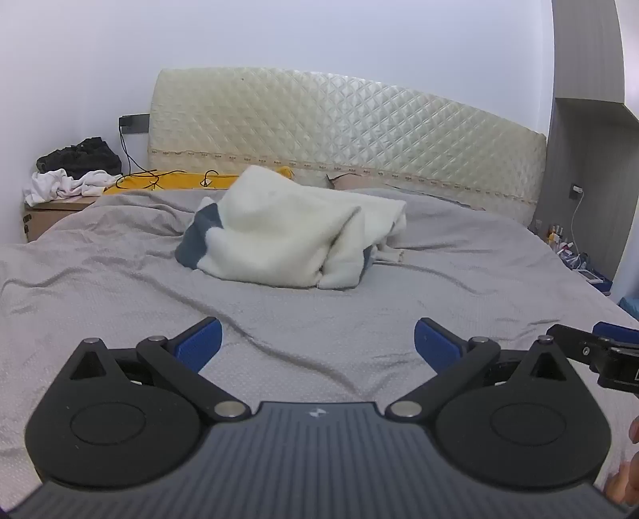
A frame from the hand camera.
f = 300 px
- please estimate depth for the spot at (536, 345)
Tell me briefly.
- The spot at (536, 345) sits 3.0 in from the camera.
- Can you tell how far the spot at (453, 215) is from the camera? Tell me briefly.
- The depth at the spot at (453, 215) is 35.7 in.
- Which is farther away in this picture, the spot at (344, 298) or the spot at (509, 172)? Use a full sentence.
- Depth comparison of the spot at (344, 298) and the spot at (509, 172): the farther is the spot at (509, 172).
- Checking: how far is the spot at (352, 177) from the spot at (536, 345)? Use a full sentence.
- The spot at (352, 177) and the spot at (536, 345) are 42.7 in apart.
- Work out how far the spot at (352, 177) is from the camera's viewpoint. Use a full sentence.
- The spot at (352, 177) lies at roughly 43.8 in from the camera.
